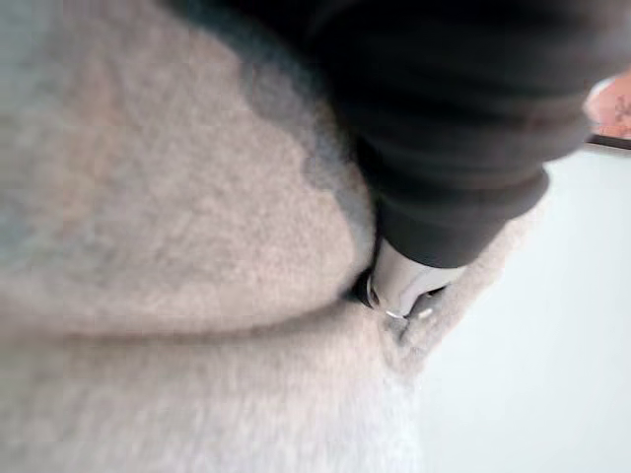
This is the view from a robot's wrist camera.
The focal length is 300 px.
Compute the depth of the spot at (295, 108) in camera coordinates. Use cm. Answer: Roughly 6.0 cm
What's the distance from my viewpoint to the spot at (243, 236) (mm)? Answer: Roughly 65 mm
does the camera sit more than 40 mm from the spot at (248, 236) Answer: Yes
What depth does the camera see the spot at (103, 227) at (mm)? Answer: Roughly 50 mm
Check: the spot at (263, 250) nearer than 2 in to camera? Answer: No
